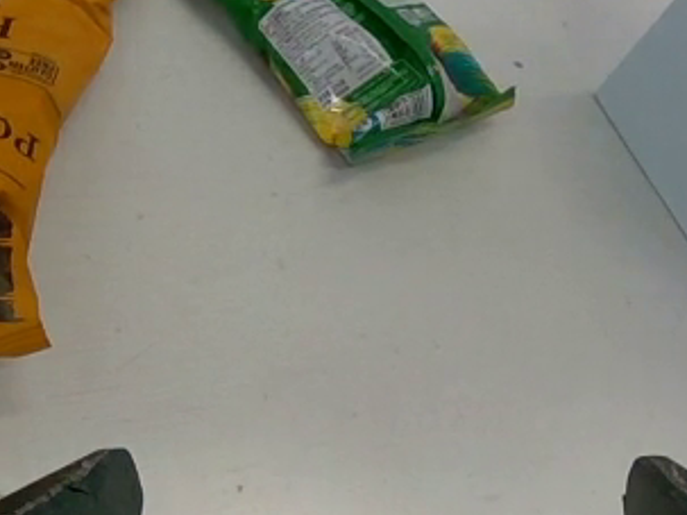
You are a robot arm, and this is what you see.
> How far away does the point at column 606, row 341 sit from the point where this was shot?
50.2 centimetres
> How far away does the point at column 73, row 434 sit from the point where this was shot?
36.2 centimetres
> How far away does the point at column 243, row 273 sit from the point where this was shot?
43.5 centimetres
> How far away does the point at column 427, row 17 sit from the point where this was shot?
53.1 centimetres
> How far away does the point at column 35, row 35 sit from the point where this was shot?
41.6 centimetres
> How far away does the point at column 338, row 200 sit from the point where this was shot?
48.2 centimetres
